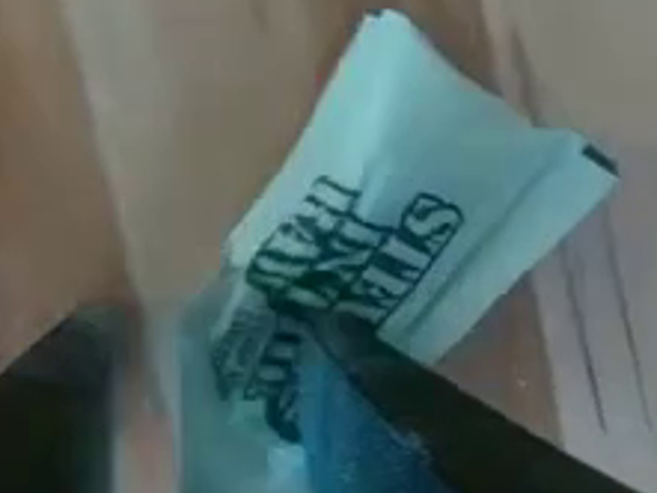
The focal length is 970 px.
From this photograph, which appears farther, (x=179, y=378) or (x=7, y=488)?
(x=179, y=378)

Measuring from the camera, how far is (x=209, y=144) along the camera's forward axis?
0.10 metres

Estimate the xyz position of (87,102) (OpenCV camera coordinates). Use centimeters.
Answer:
(-2.5, -1.5, 9.7)

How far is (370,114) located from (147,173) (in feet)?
0.08

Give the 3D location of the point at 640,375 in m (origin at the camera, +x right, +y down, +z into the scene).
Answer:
(0.034, 0.014, 0.118)

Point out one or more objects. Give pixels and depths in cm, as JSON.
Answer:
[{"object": "pale green paper sachet", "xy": [367, 259], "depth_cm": 10.3}]

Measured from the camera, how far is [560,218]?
10.8cm

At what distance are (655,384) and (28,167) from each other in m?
0.07

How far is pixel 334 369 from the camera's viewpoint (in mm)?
95

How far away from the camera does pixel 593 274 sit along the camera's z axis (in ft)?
0.38

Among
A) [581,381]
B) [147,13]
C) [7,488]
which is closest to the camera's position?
[7,488]

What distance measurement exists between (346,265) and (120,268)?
0.93 inches

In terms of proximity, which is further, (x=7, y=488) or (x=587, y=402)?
(x=587, y=402)

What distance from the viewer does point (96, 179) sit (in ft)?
0.32

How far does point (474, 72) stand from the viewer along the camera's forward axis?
4.17 inches

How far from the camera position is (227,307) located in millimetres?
103

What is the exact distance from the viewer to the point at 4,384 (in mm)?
80

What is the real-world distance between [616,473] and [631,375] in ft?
0.04
